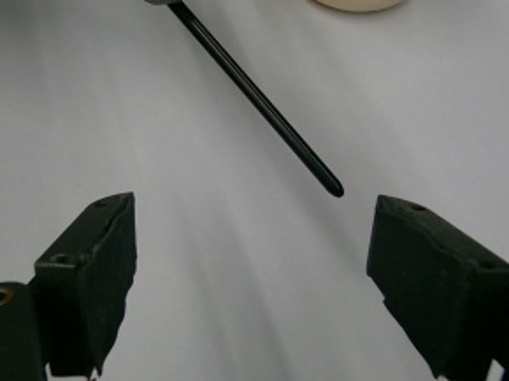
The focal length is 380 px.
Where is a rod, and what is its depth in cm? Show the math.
Position in the image: (323, 174)
Opposite edges: (176, 4), (341, 195)
Size in pixels = √((341 − 176)² + (195 − 4)²) = 252 px
Actual size ≈ 9.5 cm
Distance from the camera = focal length × actual size / size in pixels = 380 × 9.5 / 252 = 14.3 cm
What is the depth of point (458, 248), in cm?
7.2
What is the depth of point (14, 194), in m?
0.21
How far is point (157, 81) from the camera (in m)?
0.24
